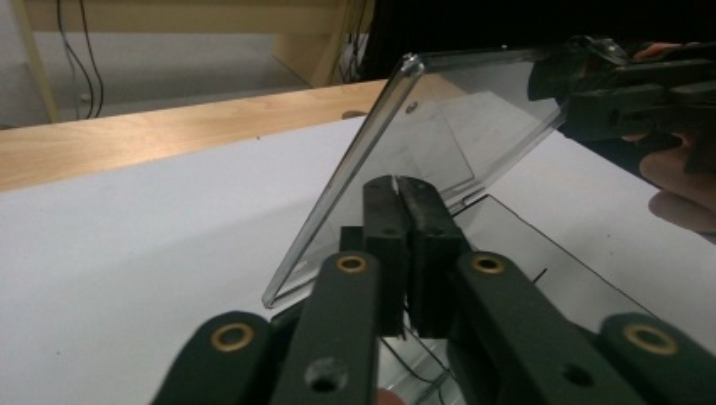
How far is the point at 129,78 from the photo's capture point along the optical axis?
159.4 cm

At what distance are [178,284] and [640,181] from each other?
20.35 inches

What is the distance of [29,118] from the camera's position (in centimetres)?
126.5

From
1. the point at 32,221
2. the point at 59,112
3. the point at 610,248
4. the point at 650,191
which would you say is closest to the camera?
the point at 32,221

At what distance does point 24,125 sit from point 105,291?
1.476 meters

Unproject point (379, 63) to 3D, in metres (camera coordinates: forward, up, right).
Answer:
(1.443, 0.550, 0.083)

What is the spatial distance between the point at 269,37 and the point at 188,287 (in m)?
2.425

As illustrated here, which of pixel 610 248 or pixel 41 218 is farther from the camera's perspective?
pixel 610 248

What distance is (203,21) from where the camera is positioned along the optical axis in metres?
1.344

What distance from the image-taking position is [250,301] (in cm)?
20.6

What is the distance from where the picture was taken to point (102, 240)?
8.34 inches

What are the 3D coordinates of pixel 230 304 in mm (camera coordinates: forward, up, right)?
(202, -56, -70)

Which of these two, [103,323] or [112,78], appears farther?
[112,78]

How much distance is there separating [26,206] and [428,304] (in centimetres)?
25.5

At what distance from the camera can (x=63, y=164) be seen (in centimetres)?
27.5

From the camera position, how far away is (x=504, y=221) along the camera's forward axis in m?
0.261

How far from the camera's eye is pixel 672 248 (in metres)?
0.353

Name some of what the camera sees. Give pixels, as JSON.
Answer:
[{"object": "lid", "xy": [439, 135]}]
